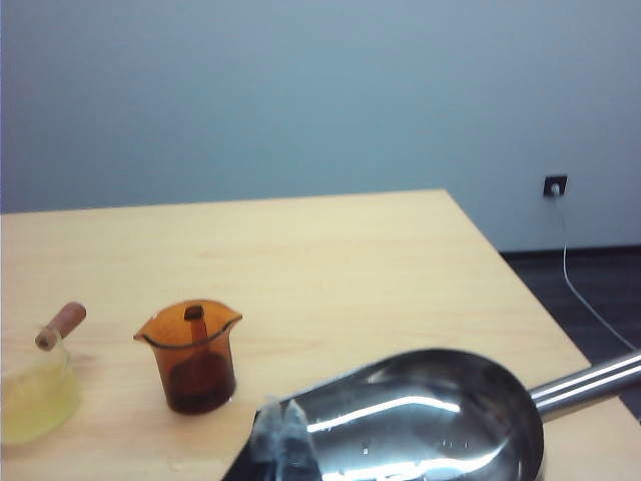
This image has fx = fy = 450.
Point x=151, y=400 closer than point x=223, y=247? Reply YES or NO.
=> YES
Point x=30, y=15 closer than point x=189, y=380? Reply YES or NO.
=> NO
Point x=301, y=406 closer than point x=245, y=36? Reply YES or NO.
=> YES
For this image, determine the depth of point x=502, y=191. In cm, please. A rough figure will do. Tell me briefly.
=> Seen from the camera, point x=502, y=191 lies at a depth of 195 cm.
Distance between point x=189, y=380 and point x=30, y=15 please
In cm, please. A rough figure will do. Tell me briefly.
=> The real-world distance between point x=189, y=380 and point x=30, y=15 is approximately 170 cm.
